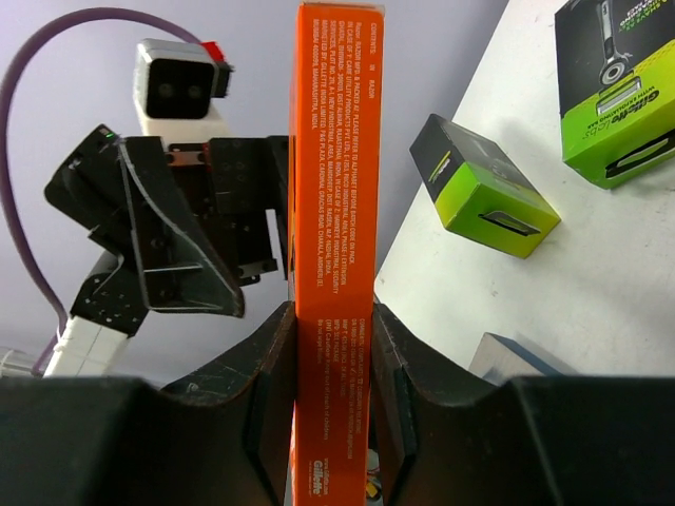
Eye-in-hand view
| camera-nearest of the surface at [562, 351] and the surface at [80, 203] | surface at [80, 203] |
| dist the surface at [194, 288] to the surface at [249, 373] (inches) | 6 |
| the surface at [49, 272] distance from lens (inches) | 27 |
